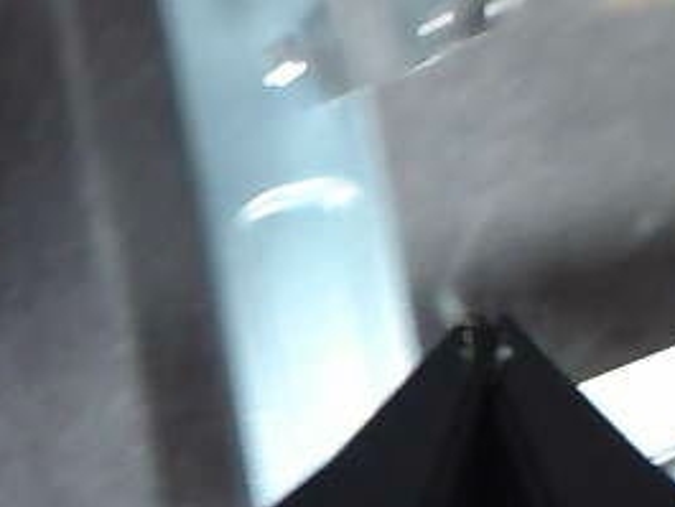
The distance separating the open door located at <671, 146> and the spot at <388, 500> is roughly 21.8 cm.
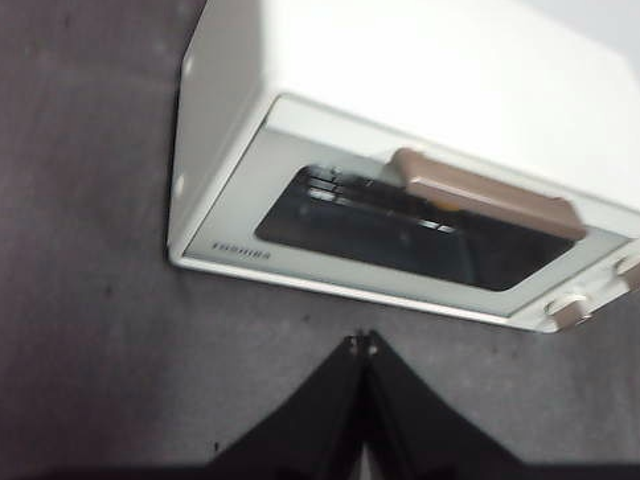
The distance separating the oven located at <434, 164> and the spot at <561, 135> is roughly 12.1 cm.
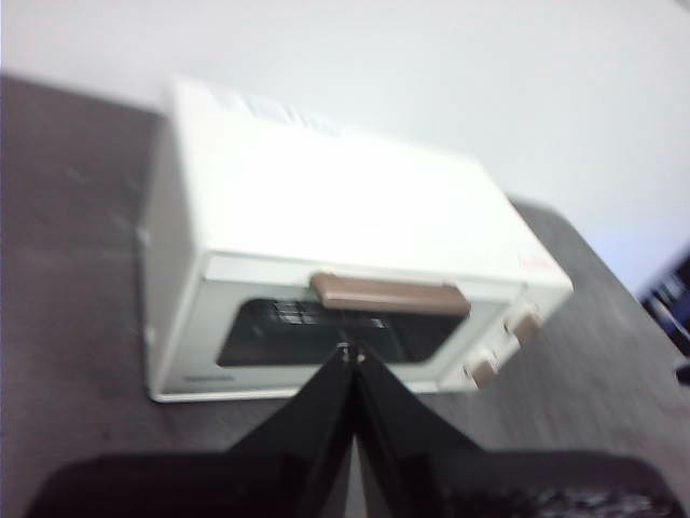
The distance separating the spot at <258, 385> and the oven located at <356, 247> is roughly 16.6 cm.
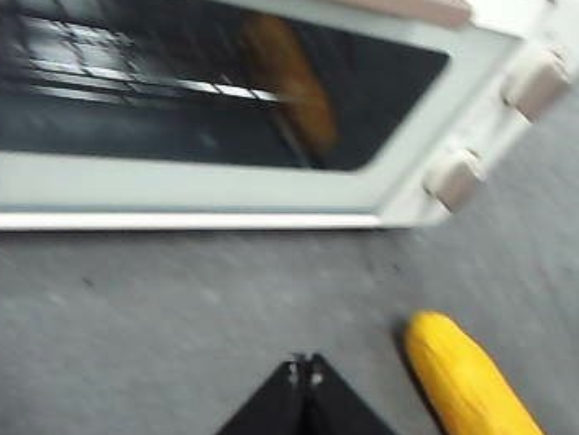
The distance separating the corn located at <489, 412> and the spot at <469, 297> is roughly 14.6 cm.
